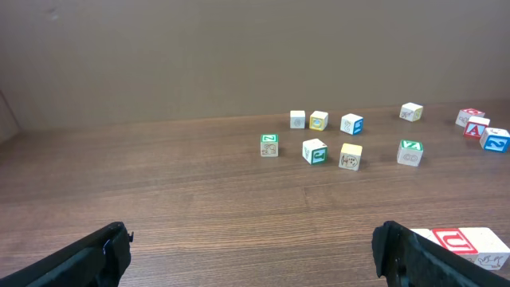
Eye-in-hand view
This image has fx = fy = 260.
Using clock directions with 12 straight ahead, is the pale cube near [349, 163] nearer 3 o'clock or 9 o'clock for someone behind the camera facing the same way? 3 o'clock
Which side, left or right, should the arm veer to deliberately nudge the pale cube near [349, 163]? right
